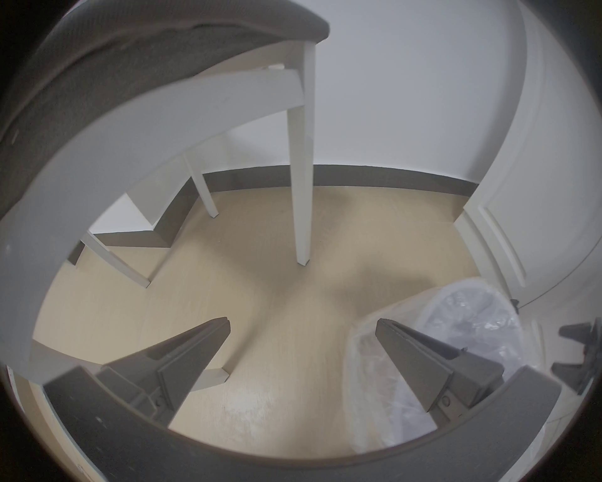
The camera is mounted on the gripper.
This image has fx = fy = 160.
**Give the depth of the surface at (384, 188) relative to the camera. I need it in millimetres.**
628

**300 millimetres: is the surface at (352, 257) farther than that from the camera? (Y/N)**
Y.

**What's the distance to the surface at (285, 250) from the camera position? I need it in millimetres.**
455

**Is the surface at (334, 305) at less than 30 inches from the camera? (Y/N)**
Y.

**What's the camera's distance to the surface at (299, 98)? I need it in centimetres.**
13.2

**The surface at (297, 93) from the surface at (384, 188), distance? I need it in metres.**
0.623

